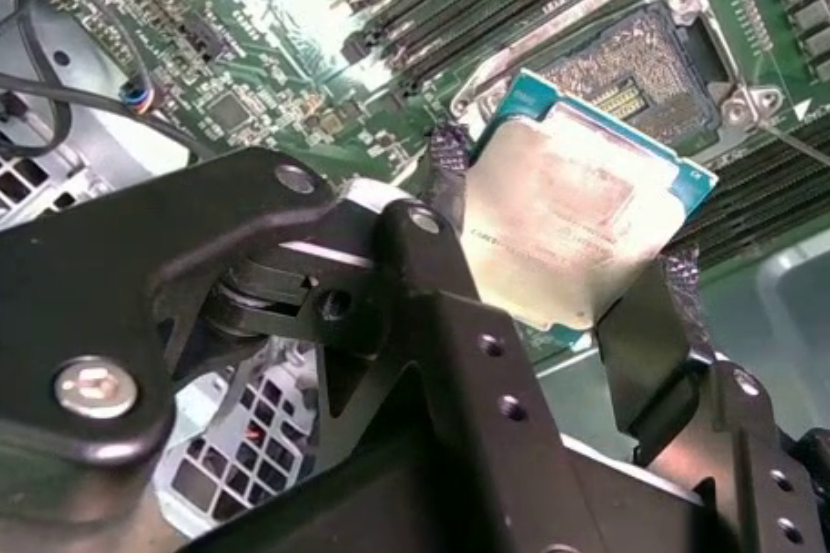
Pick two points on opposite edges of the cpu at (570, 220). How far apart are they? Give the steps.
Real size ≈ 4.1 cm
Opposite edges: (471, 165), (645, 262)
Size in the image = √((645 − 471)² + (262 − 165)²) = 199 px
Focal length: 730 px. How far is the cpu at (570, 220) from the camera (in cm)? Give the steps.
Depth = focal length × real size ÷ size in the image = 730 × 4.1 ÷ 199 = 15.0 cm
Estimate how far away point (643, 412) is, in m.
0.132
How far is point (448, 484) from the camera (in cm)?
7.2
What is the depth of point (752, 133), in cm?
26.0
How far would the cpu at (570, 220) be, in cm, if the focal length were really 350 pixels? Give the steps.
Depth = focal length × real size ÷ size in the image = 350 × 4.1 ÷ 199 = 7.2 cm
